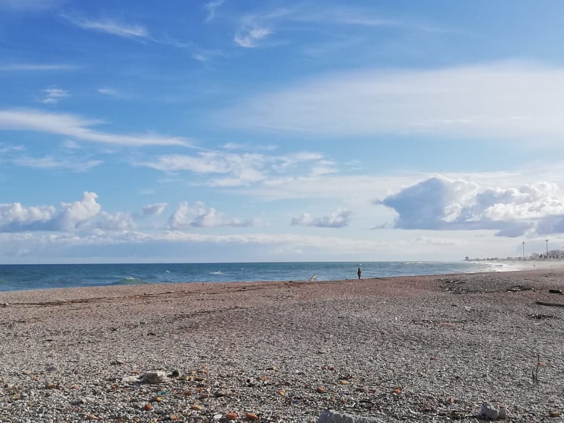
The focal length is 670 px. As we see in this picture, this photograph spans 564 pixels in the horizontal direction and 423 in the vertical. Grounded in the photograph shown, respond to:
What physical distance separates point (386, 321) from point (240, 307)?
8.97m

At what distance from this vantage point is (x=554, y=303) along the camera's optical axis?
32.1 metres

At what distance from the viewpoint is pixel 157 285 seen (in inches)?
2569

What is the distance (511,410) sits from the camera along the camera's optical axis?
1019 cm

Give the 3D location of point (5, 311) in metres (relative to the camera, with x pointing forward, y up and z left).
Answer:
(33.70, -4.79, 13.12)

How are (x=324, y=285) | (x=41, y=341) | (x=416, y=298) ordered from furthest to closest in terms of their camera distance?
(x=324, y=285) → (x=416, y=298) → (x=41, y=341)

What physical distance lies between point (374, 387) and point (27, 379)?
21.3 ft

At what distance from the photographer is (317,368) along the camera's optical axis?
45.6 ft

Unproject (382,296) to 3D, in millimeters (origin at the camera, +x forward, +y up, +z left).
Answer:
(36508, -4674, -5556)

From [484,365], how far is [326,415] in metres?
8.17

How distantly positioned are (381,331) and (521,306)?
13.1m

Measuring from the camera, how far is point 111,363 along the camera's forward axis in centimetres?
1505

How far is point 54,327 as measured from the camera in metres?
24.9

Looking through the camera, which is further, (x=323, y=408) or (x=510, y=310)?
(x=510, y=310)

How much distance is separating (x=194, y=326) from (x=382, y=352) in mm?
8871

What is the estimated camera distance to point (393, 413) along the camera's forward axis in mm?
10213

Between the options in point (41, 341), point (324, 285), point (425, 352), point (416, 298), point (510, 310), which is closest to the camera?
point (425, 352)

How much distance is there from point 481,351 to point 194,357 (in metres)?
6.98

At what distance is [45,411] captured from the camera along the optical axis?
413 inches

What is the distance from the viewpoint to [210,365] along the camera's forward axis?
567 inches

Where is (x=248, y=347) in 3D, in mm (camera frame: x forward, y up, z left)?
(17277, -3463, 807)

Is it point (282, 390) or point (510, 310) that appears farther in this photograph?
point (510, 310)
